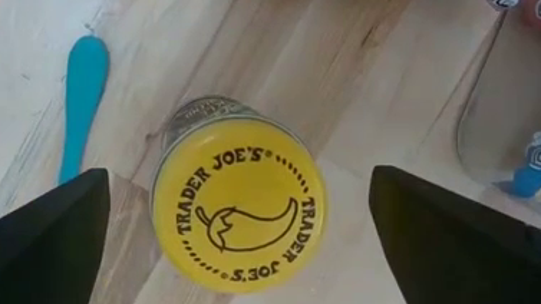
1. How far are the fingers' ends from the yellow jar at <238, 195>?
I'd put it at 0.014 metres.
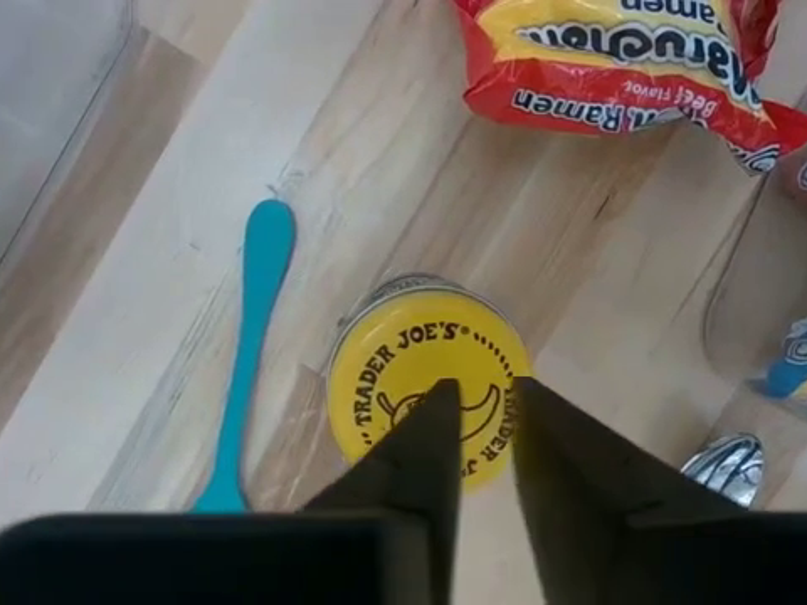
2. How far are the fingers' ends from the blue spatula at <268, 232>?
I'd put it at 0.145 metres.
